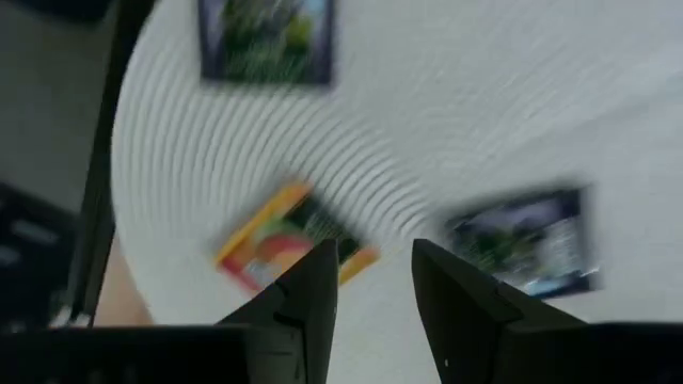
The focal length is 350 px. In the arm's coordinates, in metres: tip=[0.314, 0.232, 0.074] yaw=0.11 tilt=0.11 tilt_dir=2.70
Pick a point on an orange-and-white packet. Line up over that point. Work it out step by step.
Orange-and-white packet: at (288, 237)
Where the gripper would land: (381, 186)
Gap right in the picture ≈ -0.049 m
Gap up in the picture ≈ -0.029 m
Picture right, in the arm's axes = (cos(yaw), sin(yaw)) = (cos(0.11), sin(0.11)) = (0.994, 0.110)
Picture up, in the arm's axes = (-sin(yaw), cos(yaw)) = (-0.110, 0.994)
Move = gap right · picture right + gap up · picture up = -0.049 · (0.994, 0.110) + (-0.029) · (-0.110, 0.994) = (-0.046, -0.034) m
Target = tip + move = (0.314, 0.232) + (-0.046, -0.034) = (0.268, 0.198) m
Length of the move = √((-0.046)² + (-0.034)²) = 0.057 m
Already lined up (within 0.02 m)? 0.057 ≥ 0.02, so no
